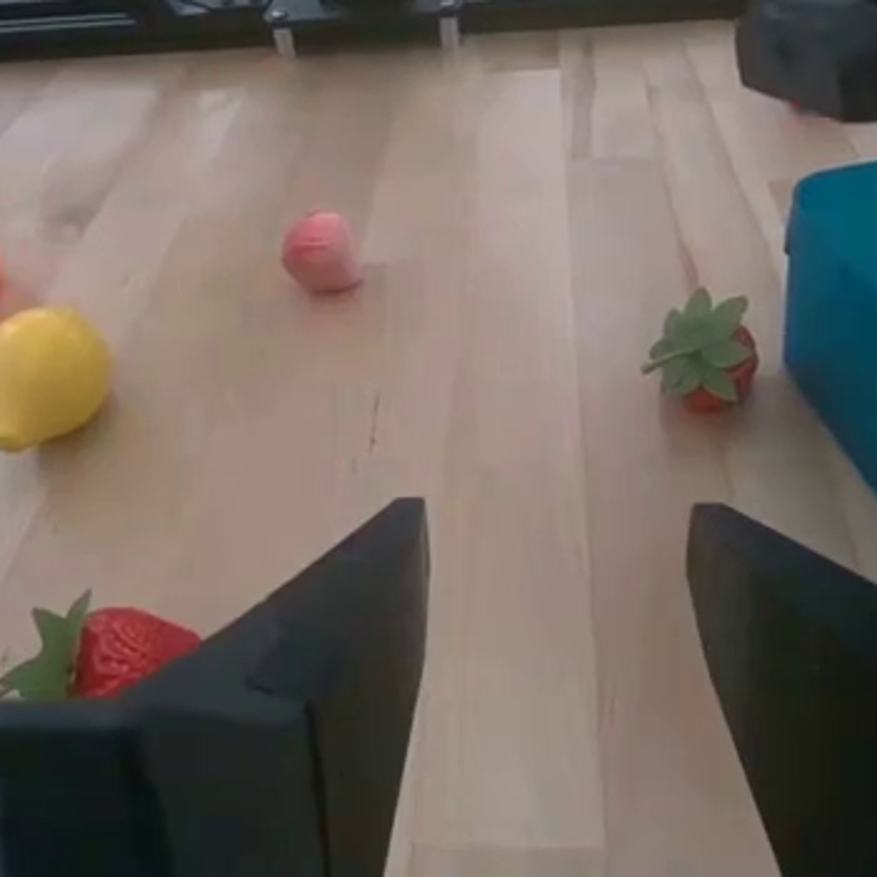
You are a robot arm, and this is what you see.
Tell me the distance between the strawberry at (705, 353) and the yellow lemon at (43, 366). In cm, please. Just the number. 22.9
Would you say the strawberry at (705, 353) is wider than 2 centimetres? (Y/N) Y
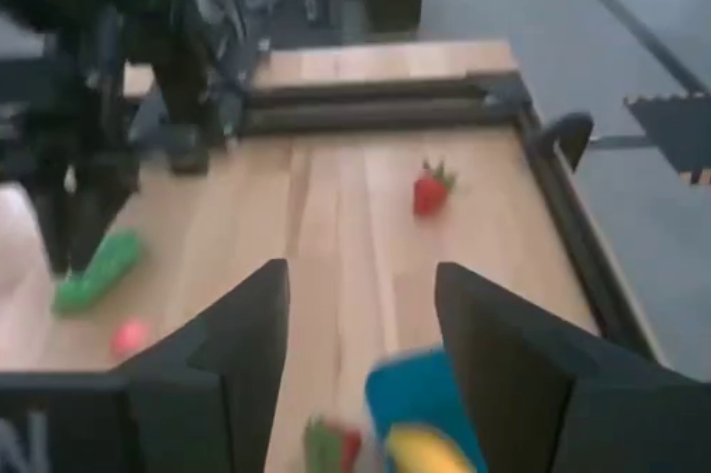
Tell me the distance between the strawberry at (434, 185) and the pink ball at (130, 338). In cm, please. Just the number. 27.6
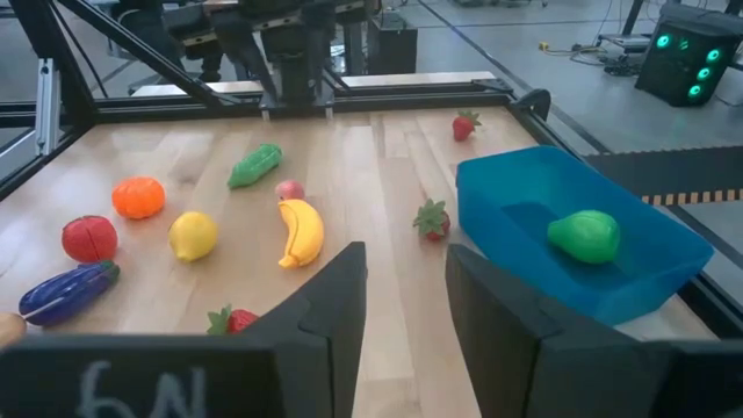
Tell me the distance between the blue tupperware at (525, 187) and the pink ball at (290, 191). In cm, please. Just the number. 26.7
